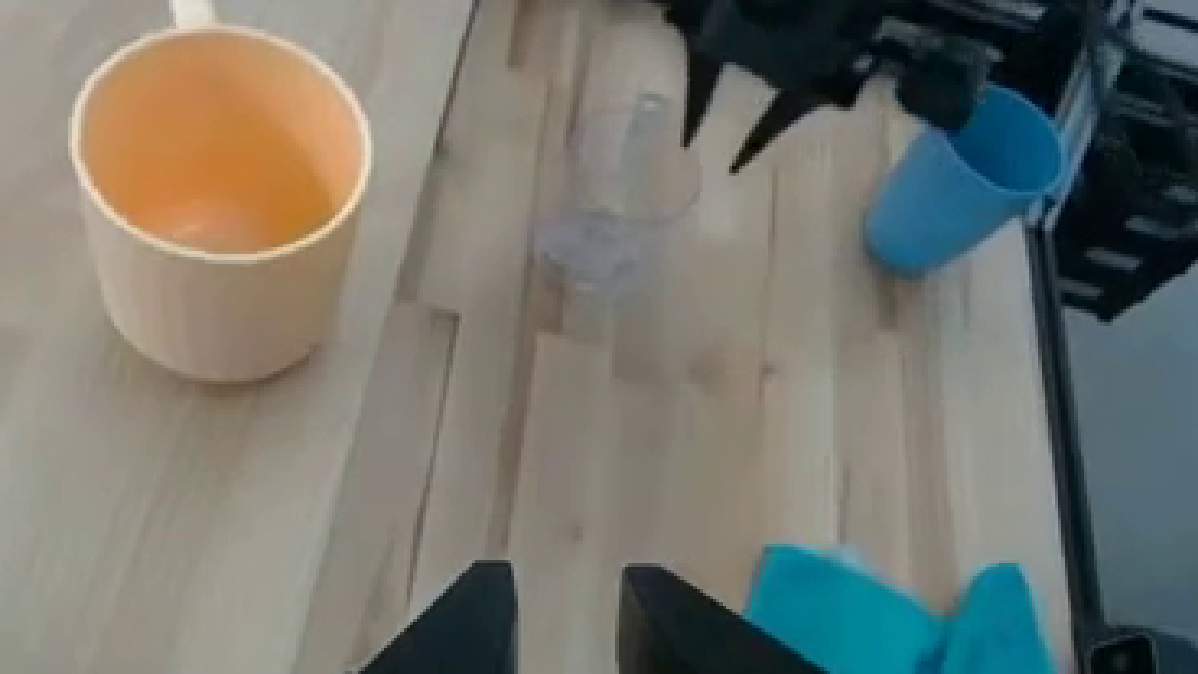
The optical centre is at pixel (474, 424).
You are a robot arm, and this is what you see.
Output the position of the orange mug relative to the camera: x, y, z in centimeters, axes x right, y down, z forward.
-8.4, -9.5, 34.3
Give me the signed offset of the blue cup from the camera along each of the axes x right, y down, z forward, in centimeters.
27.1, -13.4, 57.6
